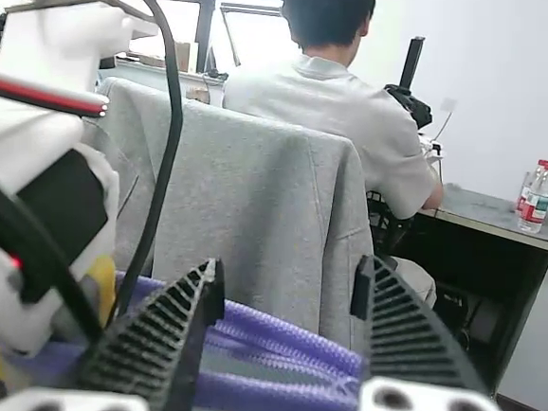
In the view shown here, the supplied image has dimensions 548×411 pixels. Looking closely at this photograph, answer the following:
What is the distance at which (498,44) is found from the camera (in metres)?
1.45

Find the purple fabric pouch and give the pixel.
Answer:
(273, 355)

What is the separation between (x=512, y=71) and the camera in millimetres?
1446

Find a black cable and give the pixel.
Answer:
[173,103]

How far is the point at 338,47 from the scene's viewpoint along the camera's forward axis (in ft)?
2.75

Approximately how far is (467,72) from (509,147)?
293mm

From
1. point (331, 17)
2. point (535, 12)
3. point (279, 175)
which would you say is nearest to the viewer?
point (279, 175)

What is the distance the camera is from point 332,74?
79.7cm

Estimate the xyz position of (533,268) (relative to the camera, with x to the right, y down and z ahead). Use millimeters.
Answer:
(832, 202, 1422)

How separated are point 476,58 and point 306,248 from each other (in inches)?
48.98

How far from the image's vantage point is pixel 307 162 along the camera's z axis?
55.4 centimetres

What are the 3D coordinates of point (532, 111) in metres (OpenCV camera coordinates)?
(0.846, -0.310, 1.438)

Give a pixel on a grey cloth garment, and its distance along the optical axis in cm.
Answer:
(244, 199), 56.4 cm

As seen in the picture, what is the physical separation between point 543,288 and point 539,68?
710 mm

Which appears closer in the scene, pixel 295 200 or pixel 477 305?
pixel 295 200

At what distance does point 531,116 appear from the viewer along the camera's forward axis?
1.44m

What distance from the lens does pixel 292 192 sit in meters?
0.57

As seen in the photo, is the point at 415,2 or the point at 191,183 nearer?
the point at 191,183

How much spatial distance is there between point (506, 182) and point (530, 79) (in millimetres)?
344

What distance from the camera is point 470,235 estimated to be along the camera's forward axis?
4.834 feet
